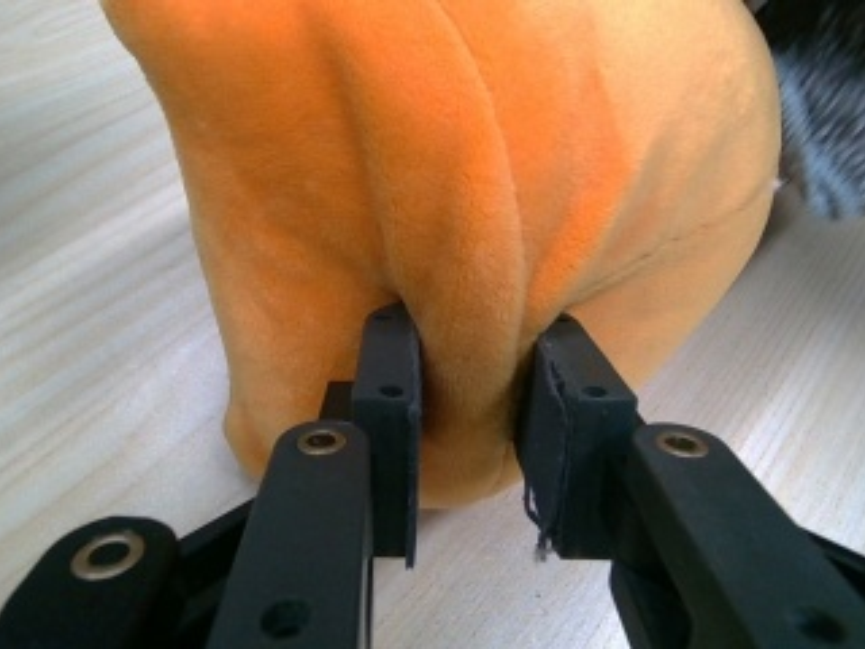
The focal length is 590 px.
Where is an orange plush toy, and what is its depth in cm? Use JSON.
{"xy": [490, 160], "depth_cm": 7.8}
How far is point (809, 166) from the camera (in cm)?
17.5
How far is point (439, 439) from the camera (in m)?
0.10
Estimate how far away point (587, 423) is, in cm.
7.5
